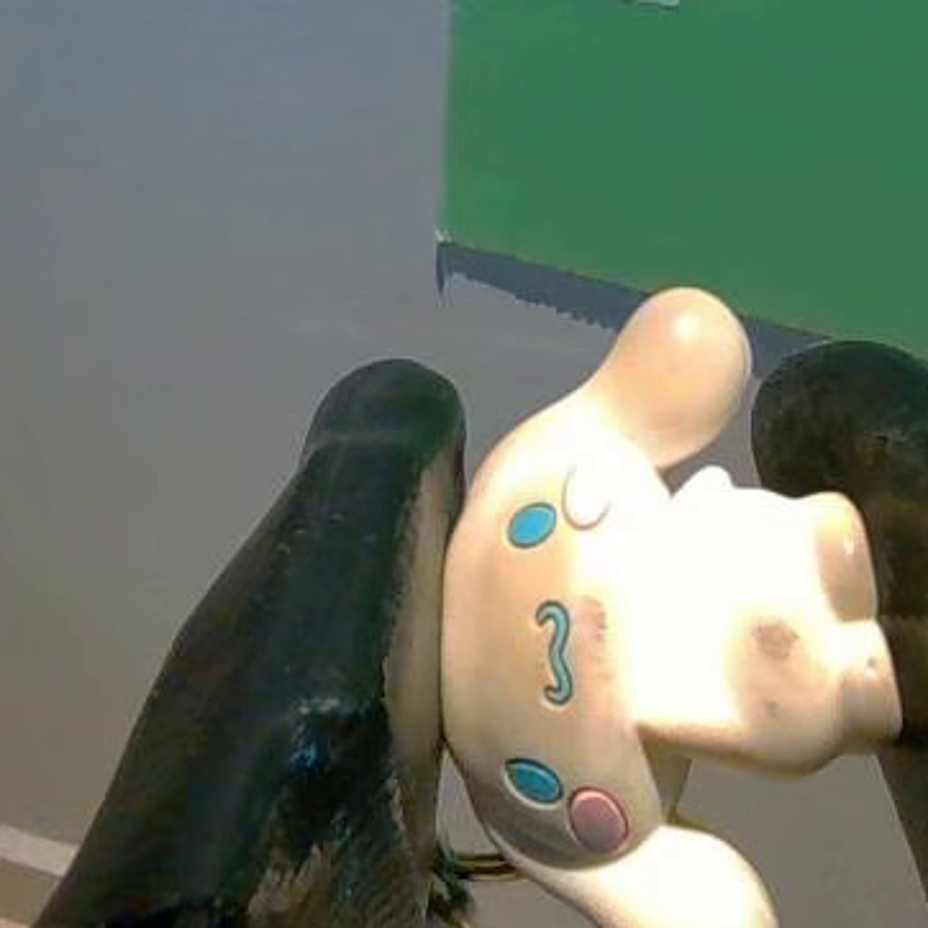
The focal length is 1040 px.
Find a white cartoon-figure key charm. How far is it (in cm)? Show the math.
Location: (639, 629)
Edge pixels: (467, 784), (862, 537)
Span in pixels = sqrt((862 - 467)^2 + (784 - 537)^2) = 466 px
True span ≈ 3.5 cm
Depth = focal length * true span / span in pixels = 1040 * 3.5 / 466 = 7.8 cm
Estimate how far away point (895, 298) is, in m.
0.327
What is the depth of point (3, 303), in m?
0.446
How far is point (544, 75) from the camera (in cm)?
32.4
